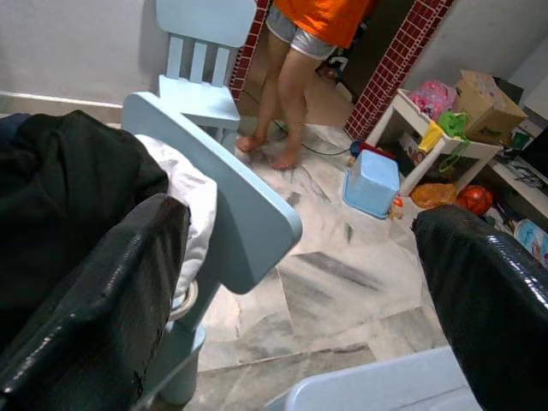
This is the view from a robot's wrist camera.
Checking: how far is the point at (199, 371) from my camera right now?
91.3 cm or so.
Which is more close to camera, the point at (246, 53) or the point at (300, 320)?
Should be the point at (300, 320).
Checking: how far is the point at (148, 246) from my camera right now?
7.1 cm, roughly.
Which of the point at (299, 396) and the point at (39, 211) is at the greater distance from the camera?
The point at (39, 211) lies farther out.
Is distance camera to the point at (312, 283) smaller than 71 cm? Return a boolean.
False
